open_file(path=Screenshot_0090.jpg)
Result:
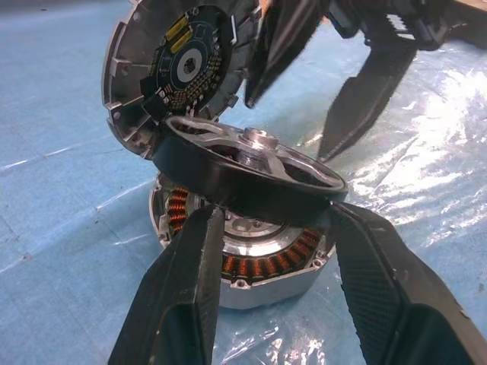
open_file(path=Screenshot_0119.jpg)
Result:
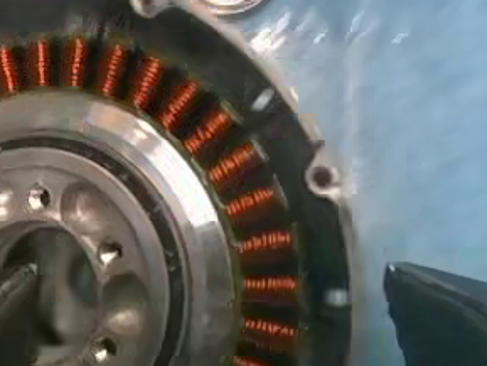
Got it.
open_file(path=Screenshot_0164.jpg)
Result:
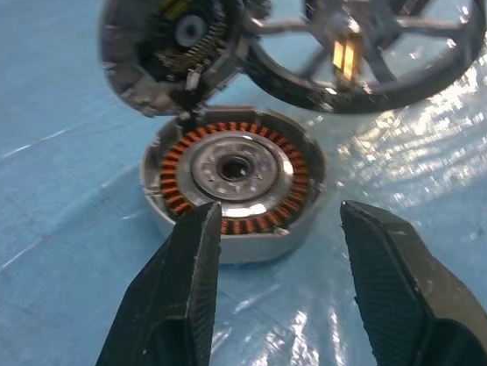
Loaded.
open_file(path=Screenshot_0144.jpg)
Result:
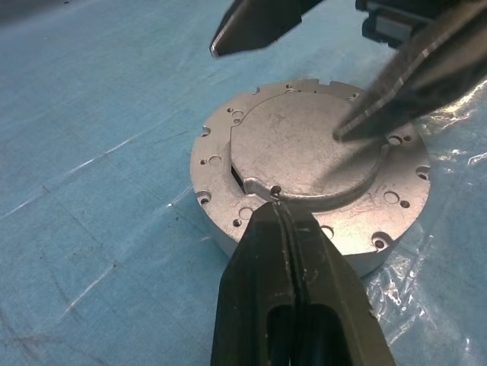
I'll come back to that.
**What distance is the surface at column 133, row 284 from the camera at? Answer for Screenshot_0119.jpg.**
10.2 cm

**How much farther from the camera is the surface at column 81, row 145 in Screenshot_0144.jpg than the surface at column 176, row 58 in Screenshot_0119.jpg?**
8.0 cm

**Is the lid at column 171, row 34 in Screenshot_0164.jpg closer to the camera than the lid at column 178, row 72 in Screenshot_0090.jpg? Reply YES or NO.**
NO

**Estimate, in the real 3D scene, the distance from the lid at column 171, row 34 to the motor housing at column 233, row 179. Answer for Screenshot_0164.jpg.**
7.0 cm

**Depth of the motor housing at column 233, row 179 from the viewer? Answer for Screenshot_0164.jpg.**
16.8 cm

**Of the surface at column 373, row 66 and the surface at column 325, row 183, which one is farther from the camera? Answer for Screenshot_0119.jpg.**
the surface at column 373, row 66

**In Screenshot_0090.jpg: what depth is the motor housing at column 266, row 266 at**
13.6 cm

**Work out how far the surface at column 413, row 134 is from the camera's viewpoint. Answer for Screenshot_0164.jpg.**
24.7 cm

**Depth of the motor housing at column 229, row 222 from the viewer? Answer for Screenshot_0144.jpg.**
10.3 cm

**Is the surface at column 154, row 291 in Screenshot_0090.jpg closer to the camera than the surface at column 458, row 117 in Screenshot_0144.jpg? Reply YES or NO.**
YES

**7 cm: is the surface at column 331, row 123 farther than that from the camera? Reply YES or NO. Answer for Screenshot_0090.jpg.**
YES

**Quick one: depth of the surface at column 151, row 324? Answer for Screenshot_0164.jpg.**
6.1 cm

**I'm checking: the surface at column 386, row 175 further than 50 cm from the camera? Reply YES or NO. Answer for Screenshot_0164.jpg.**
NO

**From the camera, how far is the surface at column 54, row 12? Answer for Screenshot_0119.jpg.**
11.0 cm

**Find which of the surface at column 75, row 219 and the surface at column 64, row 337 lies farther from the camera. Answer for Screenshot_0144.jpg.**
the surface at column 75, row 219

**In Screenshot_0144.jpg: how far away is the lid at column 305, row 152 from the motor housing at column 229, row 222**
3.8 cm

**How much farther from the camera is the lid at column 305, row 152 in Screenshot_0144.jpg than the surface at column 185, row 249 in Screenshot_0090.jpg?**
3.8 cm

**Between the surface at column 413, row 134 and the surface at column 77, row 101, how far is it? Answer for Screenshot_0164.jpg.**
24.4 cm

